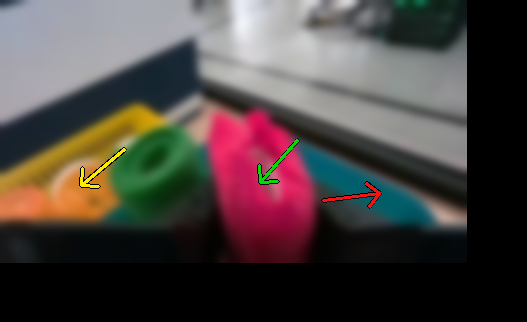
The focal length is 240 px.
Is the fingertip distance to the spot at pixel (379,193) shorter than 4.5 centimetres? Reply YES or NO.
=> NO
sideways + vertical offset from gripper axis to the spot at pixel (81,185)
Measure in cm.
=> 13.2 to the left, then 5.0 down
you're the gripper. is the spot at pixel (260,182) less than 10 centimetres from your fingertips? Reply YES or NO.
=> YES
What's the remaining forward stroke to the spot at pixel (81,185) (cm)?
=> 6.5
